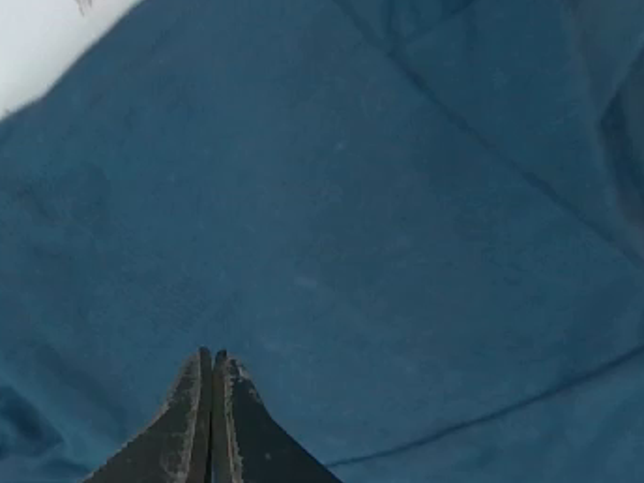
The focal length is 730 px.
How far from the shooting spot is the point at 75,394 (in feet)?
0.78

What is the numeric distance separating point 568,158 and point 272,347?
112mm

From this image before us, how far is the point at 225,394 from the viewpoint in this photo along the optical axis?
117 mm

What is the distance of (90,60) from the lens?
247 mm

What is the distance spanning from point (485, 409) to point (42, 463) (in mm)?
148

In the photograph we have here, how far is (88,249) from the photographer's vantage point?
0.24 m

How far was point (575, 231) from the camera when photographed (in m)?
0.24

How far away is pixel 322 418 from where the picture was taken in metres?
0.24

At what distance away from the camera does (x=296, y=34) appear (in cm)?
24.3

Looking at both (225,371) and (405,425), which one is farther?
(405,425)

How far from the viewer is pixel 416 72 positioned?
245 mm

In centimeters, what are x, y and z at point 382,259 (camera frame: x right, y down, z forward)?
(1.9, 0.6, 24.6)

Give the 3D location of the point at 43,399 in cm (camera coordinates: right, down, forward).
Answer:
(-9.3, 5.3, 23.4)

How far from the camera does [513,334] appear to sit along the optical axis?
0.24m

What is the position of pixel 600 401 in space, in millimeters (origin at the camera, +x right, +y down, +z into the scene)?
(86, 50, 239)

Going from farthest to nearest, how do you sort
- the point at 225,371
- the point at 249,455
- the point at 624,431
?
the point at 624,431
the point at 225,371
the point at 249,455

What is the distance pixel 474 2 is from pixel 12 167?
162 mm

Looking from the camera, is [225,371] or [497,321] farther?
[497,321]

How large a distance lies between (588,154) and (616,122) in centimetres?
2.1

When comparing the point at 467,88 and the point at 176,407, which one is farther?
the point at 467,88

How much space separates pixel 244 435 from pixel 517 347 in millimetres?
163

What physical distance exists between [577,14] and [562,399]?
0.400 feet

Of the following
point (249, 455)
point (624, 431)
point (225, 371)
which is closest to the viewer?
point (249, 455)
